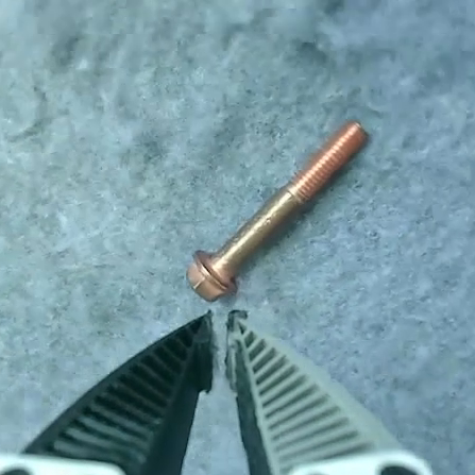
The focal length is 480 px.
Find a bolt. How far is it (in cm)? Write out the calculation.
Location: (271, 213)
Opposite edges: (193, 290), (365, 142)
Apparent span = sqrt((365 - 193)^2 + (290 - 142)^2) = 227 px
Physical span: about 7.3 cm
Depth = focal length * physical span / apparent span = 480 * 7.3 / 227 = 15.4 cm
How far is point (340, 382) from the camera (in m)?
0.179
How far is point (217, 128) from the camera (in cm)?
15.6
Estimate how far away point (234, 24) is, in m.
0.146
